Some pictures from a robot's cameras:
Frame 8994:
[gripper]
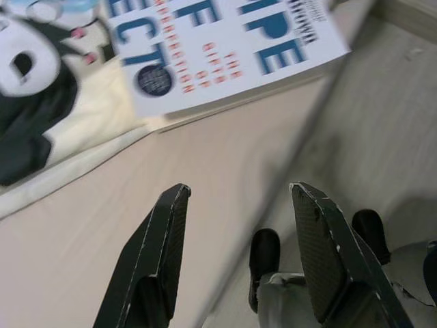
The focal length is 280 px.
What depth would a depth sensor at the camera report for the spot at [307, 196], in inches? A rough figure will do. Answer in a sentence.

The spot at [307, 196] has a depth from the camera of 4 in.

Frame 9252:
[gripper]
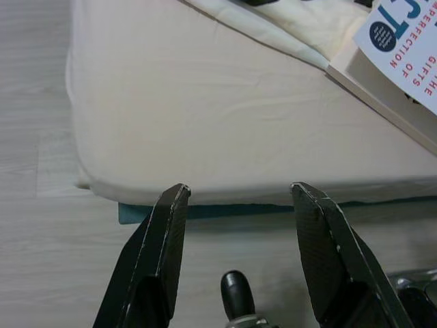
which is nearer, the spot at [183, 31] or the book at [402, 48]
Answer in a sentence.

Weighing the spot at [183, 31] against the book at [402, 48] for camera distance, the nearer is the book at [402, 48].

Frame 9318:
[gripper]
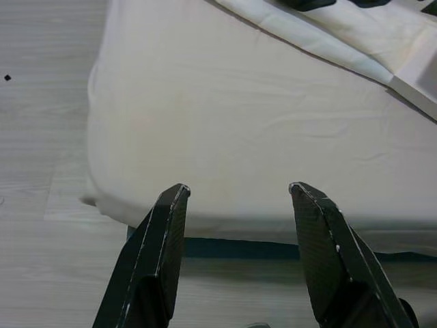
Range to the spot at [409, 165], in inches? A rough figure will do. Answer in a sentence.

In camera coordinates, the spot at [409, 165] has a depth of 11 in.

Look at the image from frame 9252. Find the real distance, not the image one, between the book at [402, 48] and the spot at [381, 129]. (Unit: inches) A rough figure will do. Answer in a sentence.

The vector from the book at [402, 48] to the spot at [381, 129] has a length of 4 in.

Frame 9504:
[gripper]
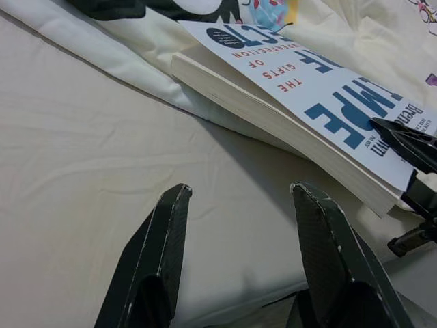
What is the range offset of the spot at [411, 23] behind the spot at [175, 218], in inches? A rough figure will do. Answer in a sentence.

The depth of the spot at [411, 23] exceeds that of the spot at [175, 218] by 13 in.

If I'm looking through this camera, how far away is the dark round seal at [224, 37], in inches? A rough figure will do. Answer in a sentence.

The scene depth at the dark round seal at [224, 37] is 10 in.

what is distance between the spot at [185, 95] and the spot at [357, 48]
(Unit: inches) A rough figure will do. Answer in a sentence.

A string stretched from the spot at [185, 95] to the spot at [357, 48] would measure 9 in.

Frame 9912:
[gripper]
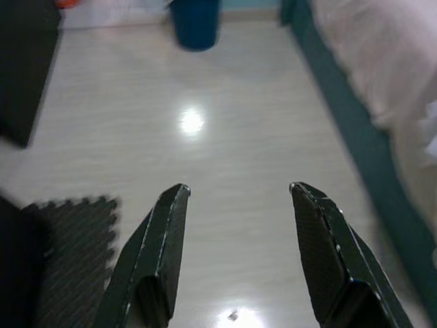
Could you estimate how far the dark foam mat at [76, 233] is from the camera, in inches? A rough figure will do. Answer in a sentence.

Along the camera's viewing axis, the dark foam mat at [76, 233] is 32 in out.

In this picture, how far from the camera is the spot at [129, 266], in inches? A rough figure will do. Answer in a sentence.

Along the camera's viewing axis, the spot at [129, 266] is 3 in out.

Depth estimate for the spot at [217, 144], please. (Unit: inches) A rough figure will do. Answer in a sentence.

Looking through the camera, the spot at [217, 144] is about 39 in away.

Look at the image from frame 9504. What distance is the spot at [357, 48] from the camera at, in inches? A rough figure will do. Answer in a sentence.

From the lens, the spot at [357, 48] is about 13 in away.

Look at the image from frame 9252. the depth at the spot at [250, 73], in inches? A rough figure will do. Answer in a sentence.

The scene depth at the spot at [250, 73] is 14 in.

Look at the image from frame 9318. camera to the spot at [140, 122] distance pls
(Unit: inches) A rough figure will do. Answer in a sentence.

From the lens, the spot at [140, 122] is about 12 in away.

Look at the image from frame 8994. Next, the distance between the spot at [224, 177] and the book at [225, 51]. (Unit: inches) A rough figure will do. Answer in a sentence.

The spot at [224, 177] and the book at [225, 51] sit about 5 in from each other.

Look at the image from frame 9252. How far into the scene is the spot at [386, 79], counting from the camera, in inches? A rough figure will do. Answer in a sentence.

From where the picture was taken, the spot at [386, 79] is about 13 in away.

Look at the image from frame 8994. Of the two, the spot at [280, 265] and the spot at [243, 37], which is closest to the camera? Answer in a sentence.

Of the spot at [280, 265] and the spot at [243, 37], the shallower in depth is the spot at [243, 37].

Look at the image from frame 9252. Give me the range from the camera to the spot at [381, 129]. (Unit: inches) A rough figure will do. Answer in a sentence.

Measured from the camera, the spot at [381, 129] is 13 in away.

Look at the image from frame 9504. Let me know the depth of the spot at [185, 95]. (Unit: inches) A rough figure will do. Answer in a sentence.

From the lens, the spot at [185, 95] is about 9 in away.

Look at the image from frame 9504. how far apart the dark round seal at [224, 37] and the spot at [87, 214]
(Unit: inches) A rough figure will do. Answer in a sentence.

The real-world distance between the dark round seal at [224, 37] and the spot at [87, 214] is approximately 7 in.

